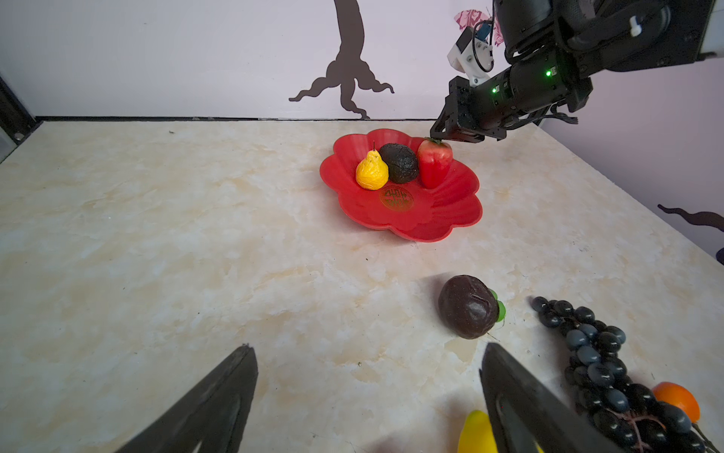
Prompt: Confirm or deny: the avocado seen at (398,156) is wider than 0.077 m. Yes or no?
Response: no

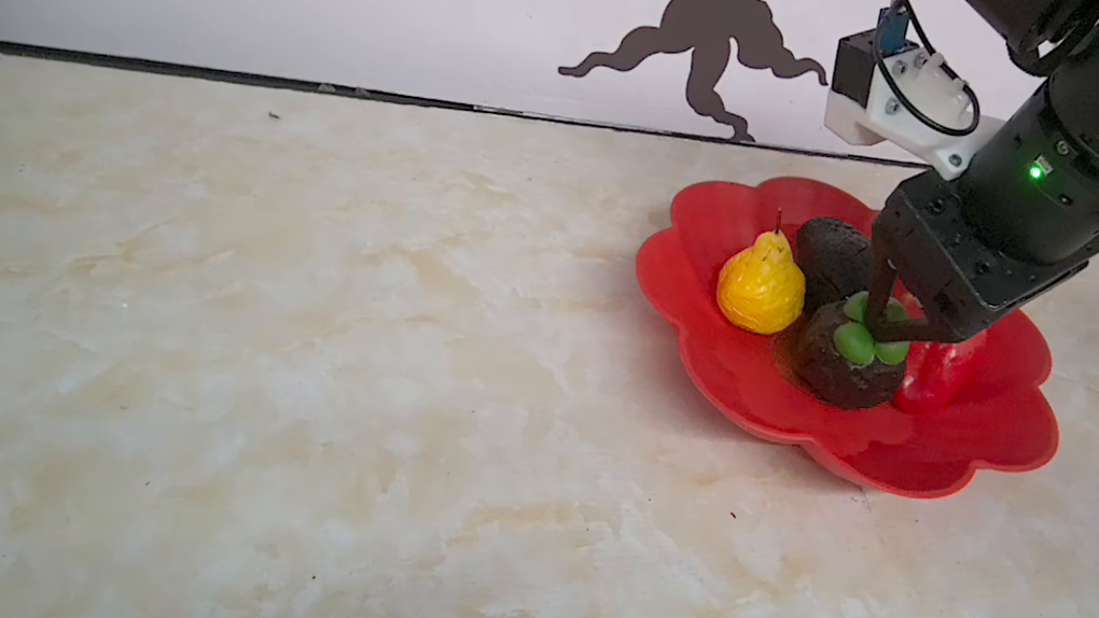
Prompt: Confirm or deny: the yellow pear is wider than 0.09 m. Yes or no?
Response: no

